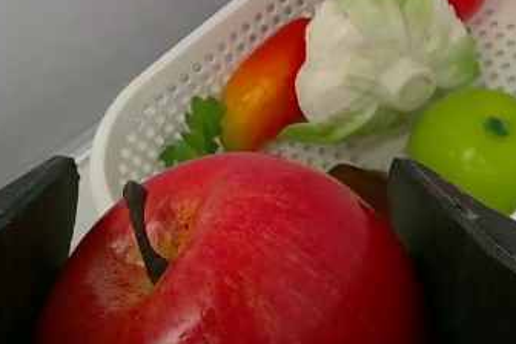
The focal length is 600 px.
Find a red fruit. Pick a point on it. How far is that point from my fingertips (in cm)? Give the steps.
Where the fingertips would meet: at (236, 173), depth ≈ 14.9 cm
Red fruit: at (277, 338), depth ≈ 8.8 cm
Forward = object depth - fingertip depth = 8.8 - 14.9 = -6.1 cm
Right of the fingertips ≈ 0.7 cm
Down from the fingertips ≈ 1.6 cm
Distance = √(forward² + right² + down²) = √((-6.1)² + 0.7² + 1.6²) = 6.3 cm
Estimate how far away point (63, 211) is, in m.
0.130
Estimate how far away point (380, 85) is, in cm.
36.8
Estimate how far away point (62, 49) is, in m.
0.511
